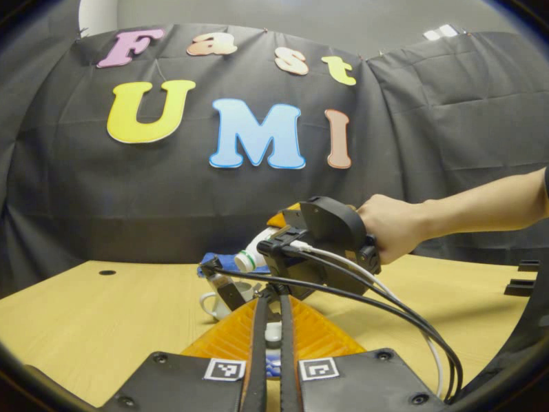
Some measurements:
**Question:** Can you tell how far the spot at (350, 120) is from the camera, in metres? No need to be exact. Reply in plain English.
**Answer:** The spot at (350, 120) lies at roughly 0.98 m from the camera.

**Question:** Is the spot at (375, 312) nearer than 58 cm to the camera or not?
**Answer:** yes

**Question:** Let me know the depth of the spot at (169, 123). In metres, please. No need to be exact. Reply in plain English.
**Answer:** The spot at (169, 123) sits 0.68 m from the camera.

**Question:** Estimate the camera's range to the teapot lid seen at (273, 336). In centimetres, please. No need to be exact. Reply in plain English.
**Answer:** Along the camera's viewing axis, the teapot lid seen at (273, 336) is 9 cm out.

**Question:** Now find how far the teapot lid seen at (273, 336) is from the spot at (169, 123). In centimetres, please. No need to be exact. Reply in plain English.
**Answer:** distance from the spot at (169, 123) to the teapot lid seen at (273, 336) is roughly 82 cm

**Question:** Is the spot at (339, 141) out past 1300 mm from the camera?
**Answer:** no

